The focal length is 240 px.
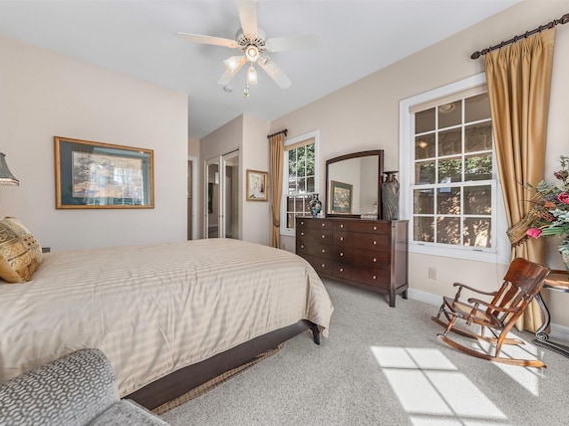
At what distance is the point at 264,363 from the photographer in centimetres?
167

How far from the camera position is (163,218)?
3.54 m

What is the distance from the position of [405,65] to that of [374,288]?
2.75 metres

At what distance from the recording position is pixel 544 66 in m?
1.99

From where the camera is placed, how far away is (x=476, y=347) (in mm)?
1875

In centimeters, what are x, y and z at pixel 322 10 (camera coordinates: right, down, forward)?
(35, -188, 219)

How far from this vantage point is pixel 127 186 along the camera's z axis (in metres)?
3.21

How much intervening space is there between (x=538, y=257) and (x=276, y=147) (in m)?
3.85

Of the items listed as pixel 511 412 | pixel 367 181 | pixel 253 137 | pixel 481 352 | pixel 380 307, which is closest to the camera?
pixel 511 412

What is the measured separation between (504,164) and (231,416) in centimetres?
292

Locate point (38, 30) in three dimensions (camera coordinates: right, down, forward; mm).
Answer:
(-2550, -1892, 2396)

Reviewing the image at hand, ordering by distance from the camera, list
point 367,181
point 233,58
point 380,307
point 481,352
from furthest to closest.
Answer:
point 367,181 → point 380,307 → point 233,58 → point 481,352

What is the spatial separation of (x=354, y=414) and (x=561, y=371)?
1515mm

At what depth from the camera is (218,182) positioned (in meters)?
5.45

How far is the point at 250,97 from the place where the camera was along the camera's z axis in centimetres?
382

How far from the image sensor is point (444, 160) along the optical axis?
2727mm

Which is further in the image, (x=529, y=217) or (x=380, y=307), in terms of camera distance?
(x=380, y=307)

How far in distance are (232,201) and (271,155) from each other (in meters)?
1.42

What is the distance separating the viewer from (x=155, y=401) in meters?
1.17

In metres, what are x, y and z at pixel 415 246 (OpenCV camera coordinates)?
(1.59, 0.41, 2.90)

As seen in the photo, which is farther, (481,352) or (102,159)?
(102,159)

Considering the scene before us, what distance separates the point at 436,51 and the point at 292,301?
3.12 metres

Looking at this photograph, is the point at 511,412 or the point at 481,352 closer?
the point at 511,412
